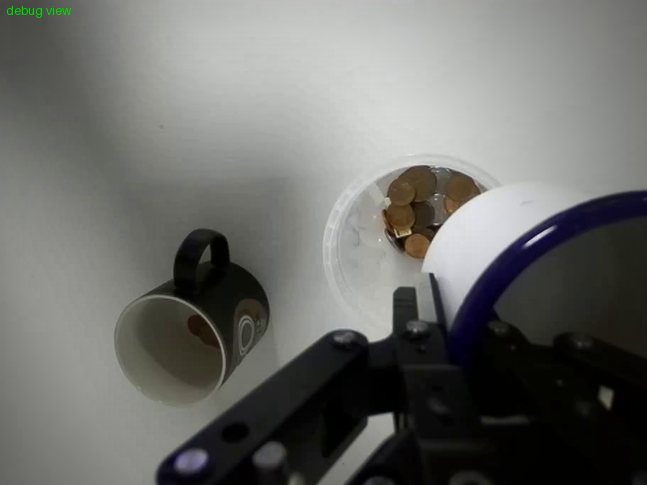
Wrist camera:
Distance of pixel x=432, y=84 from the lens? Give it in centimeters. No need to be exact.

Roughly 35 cm.

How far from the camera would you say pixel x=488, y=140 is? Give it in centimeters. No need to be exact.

It's 35 cm away.

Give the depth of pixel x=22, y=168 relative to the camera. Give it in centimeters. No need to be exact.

The depth is 45 cm.

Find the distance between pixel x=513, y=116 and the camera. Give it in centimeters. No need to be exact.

Roughly 34 cm.

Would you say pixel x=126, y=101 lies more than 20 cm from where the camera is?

yep

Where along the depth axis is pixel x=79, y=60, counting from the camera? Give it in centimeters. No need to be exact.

Close to 41 cm.

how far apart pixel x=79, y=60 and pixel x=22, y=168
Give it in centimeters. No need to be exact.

Somewhere around 12 cm.

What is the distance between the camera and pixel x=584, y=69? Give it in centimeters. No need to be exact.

Roughly 32 cm from the viewpoint.

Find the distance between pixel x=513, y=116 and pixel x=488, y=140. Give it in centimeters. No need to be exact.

2 cm or so.

